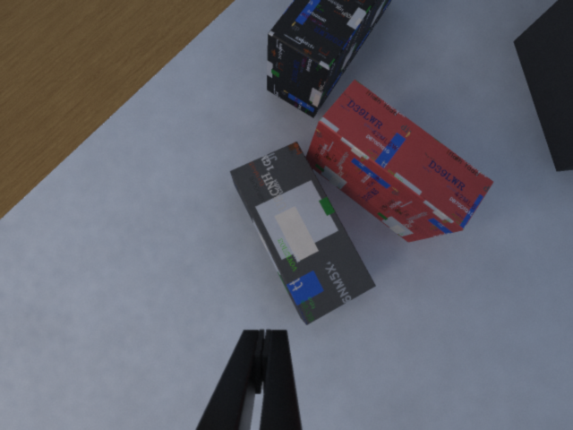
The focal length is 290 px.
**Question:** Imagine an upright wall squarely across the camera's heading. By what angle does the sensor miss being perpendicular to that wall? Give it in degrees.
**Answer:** approx. 12°

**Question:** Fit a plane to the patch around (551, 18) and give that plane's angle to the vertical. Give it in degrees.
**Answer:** approx. 0°

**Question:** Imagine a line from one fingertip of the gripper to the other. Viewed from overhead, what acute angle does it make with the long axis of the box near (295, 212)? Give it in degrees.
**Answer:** approx. 63°

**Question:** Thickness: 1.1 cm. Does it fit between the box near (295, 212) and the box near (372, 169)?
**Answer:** no

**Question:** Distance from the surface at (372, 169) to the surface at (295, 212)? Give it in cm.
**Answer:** approx. 6.1 cm

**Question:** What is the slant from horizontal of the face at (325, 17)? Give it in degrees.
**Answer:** approx. 0°

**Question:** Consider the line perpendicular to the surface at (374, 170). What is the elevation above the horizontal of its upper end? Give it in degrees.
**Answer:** approx. 0°

